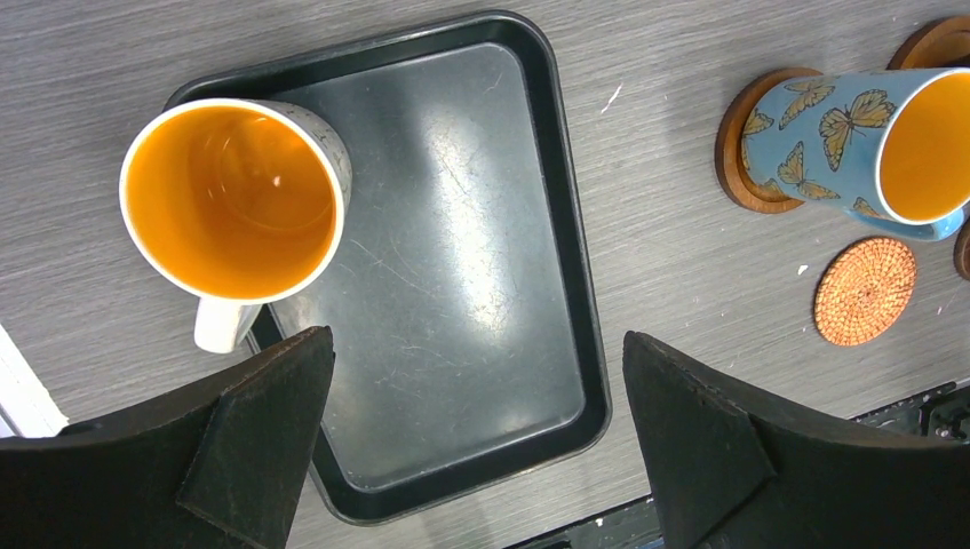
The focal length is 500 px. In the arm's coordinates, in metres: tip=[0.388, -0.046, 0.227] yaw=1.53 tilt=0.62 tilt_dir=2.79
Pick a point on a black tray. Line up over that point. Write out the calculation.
Black tray: at (458, 287)
Where the gripper would land: (415, 219)
Error right in the picture: about 0.029 m
Error up in the picture: about -0.052 m
Picture right, in the arm's axes = (cos(yaw), sin(yaw)) = (cos(1.53), sin(1.53)) = (0.041, 0.999)
Picture up, in the arm's axes = (-sin(yaw), cos(yaw)) = (-0.999, 0.041)
Move = error right * picture right + error up * picture up = 0.029 * (0.041, 0.999) + (-0.052) * (-0.999, 0.041) = (0.053, 0.027) m
Target = tip + move = (0.388, -0.046) + (0.053, 0.027) = (0.441, -0.019) m
Length of the move = sqrt(0.053^2 + 0.027^2) = 0.059 m
Lined up to begin with (within 0.02 m)? 0.059 >= 0.02, so no
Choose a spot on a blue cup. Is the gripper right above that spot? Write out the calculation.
Blue cup: at (818, 140)
Where the gripper would land: (415, 219)
Error right in the picture: about 0.239 m
Error up in the picture: about 0.056 m
Picture right, in the arm's axes = (cos(yaw), sin(yaw)) = (cos(1.53), sin(1.53)) = (0.041, 0.999)
Picture up, in the arm's axes = (-sin(yaw), cos(yaw)) = (-0.999, 0.041)
Move = error right * picture right + error up * picture up = 0.239 * (0.041, 0.999) + 0.056 * (-0.999, 0.041) = (-0.046, 0.241) m
Target = tip + move = (0.388, -0.046) + (-0.046, 0.241) = (0.342, 0.195) m
Length of the move = sqrt((-0.046)^2 + 0.241^2) = 0.245 m
Lined up (within 0.02 m)? 0.245 >= 0.02, so no
